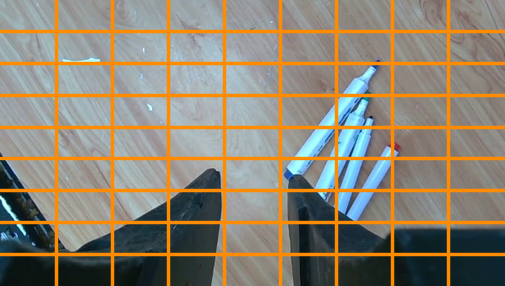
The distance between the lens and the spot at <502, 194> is twenty-six centimetres.
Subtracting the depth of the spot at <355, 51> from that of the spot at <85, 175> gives four centimetres.
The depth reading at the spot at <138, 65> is thirty centimetres.
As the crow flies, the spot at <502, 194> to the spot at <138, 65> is thirty centimetres.
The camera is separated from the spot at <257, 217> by twenty-nine centimetres.
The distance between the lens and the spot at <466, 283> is three centimetres.
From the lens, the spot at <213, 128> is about twenty-nine centimetres away.
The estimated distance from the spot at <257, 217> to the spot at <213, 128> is eight centimetres.
